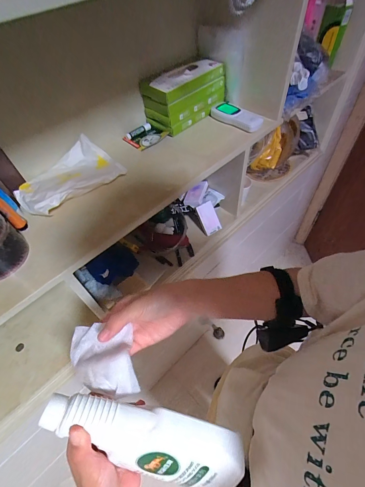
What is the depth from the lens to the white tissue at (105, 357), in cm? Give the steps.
Opposite edges: (102, 323), (102, 395)
Actual size across the view: about 8.3 cm
Size in pixels = 395 - 323 = 72 px
Focal length: about 260 px
Depth = focal length * actual size / size in pixels = 260 * 8.3 / 72 = 30.0 cm
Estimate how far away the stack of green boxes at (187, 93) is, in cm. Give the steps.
Opposite edges: (144, 112), (225, 82)
Actual size across the view: about 21.6 cm
Size in pixels = sqrt((225 - 144)^2 + (112 - 82)^2) = 86 px
Depth = focal length * actual size / size in pixels = 260 * 21.6 / 86 = 65.3 cm
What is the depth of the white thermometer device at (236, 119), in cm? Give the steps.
Opposite edges: (212, 107), (260, 127)
Actual size across the view: about 12.9 cm
Size in pixels = sqrt((260 - 212)^2 + (127 - 107)^2) = 52 px
Depth = focal length * actual size / size in pixels = 260 * 12.9 / 52 = 64.5 cm
